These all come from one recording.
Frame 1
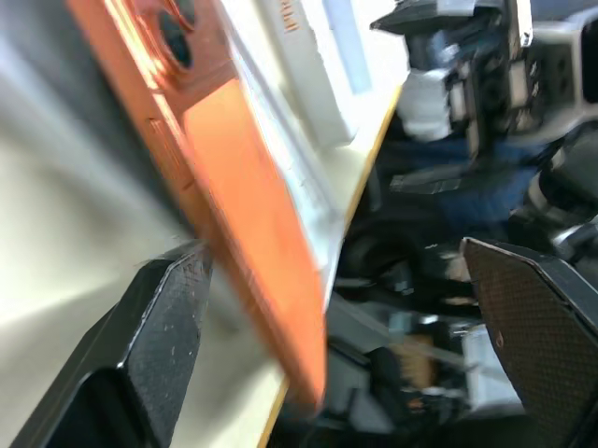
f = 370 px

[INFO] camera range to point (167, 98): 79 mm
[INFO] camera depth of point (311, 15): 203 mm
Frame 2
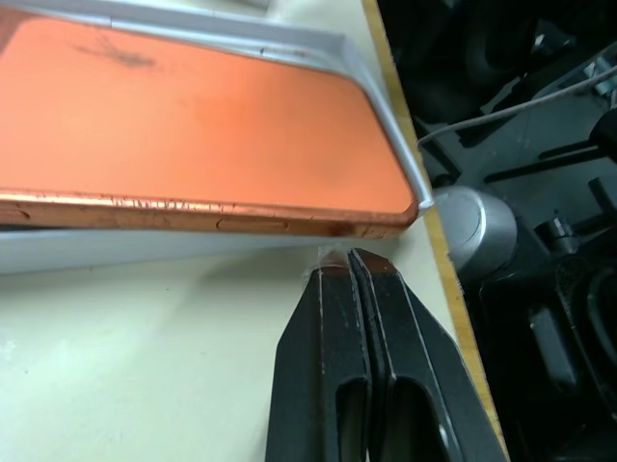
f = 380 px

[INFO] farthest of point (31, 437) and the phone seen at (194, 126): the phone seen at (194, 126)
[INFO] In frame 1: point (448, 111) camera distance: 255 mm
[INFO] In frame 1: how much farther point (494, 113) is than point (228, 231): 119 mm
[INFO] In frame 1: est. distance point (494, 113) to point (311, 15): 118 mm
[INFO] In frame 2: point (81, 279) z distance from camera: 100 mm
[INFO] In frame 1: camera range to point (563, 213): 311 mm
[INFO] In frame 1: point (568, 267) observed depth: 72 mm
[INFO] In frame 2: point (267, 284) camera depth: 115 mm
